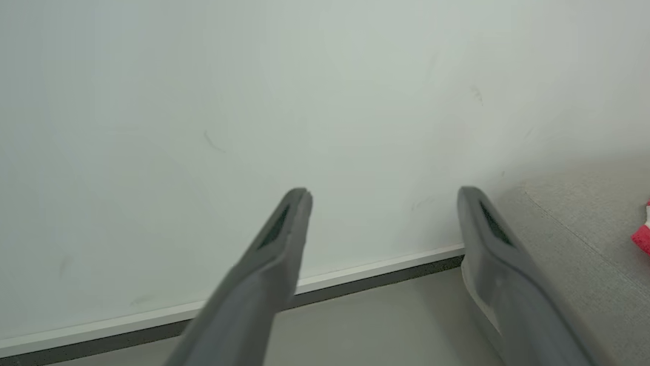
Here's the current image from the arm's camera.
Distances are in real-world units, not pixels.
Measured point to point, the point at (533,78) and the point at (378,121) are 31.6 cm apart.
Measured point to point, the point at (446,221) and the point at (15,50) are 71.6 cm apart.
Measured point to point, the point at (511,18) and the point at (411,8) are 18.7 cm apart.
